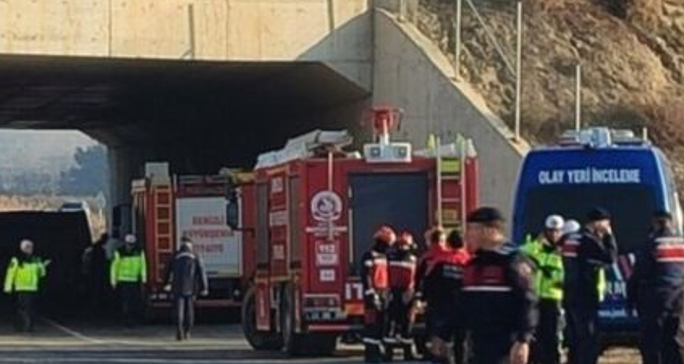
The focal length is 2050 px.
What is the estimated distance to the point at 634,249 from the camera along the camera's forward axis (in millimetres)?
24838

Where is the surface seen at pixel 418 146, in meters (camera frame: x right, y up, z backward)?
(1.40, 0.65, -37.72)

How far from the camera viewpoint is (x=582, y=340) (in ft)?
67.7

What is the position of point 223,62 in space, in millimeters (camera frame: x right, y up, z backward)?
(-2266, 2299, -39276)

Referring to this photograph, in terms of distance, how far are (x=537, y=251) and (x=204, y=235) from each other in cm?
1731

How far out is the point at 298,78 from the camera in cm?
4192

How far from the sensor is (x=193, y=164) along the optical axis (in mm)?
51087

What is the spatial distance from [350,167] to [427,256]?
13.1ft

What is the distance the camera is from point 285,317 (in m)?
29.0

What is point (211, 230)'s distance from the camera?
39.6 meters

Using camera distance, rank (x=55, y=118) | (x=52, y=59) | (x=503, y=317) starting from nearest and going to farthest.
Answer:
(x=503, y=317) → (x=52, y=59) → (x=55, y=118)

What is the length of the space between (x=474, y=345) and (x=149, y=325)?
27.1 meters

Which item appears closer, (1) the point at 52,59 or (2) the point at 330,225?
(2) the point at 330,225

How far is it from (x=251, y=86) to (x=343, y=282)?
56.7 ft

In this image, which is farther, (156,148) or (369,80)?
(156,148)

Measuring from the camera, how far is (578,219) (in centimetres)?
2494

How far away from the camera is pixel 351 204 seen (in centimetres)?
2779

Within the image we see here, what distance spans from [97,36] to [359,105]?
575 cm

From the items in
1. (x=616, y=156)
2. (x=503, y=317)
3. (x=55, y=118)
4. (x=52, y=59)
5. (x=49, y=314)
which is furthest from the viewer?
(x=55, y=118)

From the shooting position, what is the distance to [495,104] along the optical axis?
130ft

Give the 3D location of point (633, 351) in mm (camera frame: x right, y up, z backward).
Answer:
(4074, -2379, -28833)

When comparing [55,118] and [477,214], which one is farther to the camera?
[55,118]

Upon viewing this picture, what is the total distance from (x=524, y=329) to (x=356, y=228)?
47.0 feet
